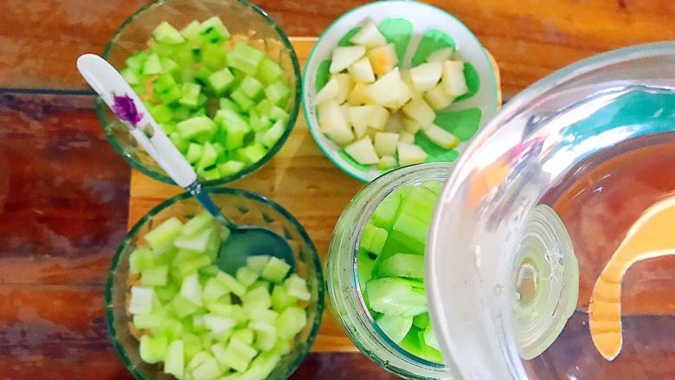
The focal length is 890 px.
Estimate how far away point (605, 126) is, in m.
0.40
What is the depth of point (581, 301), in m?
0.42
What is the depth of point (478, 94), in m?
0.52
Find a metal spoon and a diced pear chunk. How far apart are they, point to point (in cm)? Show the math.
Metal spoon: pixel (177, 164), depth ≈ 46.8 cm
Diced pear chunk: pixel (334, 123), depth ≈ 49.7 cm
Difference in the image plane ≈ 8.6 cm
Depth difference = 49.7 - 46.8 = 2.9 cm
Straight-line distance = sqrt(difference in the image plane^2 + depth difference^2) = sqrt(8.6^2 + 2.9^2) = 9.1 cm
